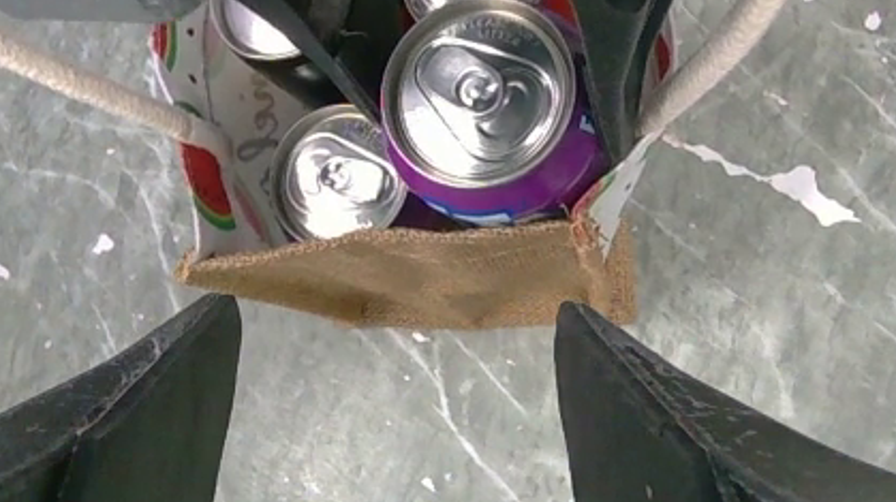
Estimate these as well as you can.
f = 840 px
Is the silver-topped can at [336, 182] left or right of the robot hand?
left

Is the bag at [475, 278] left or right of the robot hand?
right

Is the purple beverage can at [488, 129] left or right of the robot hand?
right

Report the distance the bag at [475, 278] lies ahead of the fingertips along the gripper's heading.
9.3 cm

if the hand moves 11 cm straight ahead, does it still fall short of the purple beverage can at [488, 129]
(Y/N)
N

